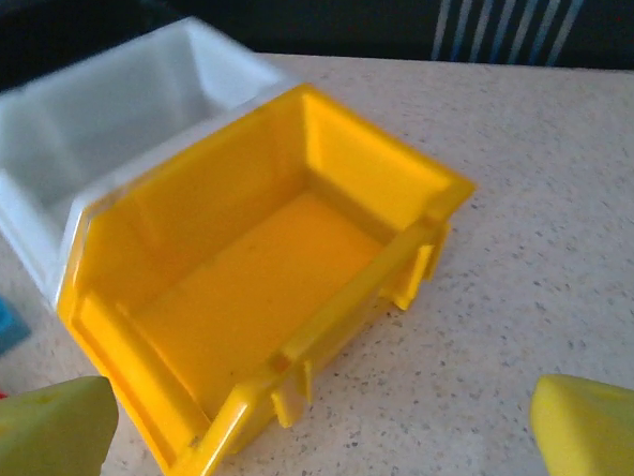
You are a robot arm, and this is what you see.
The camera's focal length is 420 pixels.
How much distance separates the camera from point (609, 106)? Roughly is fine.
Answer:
0.35 m from the camera.
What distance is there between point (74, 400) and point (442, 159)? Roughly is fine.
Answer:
About 0.29 m apart.
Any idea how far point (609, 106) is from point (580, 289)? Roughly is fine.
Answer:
0.20 m or so.
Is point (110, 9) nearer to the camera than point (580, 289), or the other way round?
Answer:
Point (580, 289) sits closer.
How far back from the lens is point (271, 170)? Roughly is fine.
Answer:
It's about 0.26 m away.
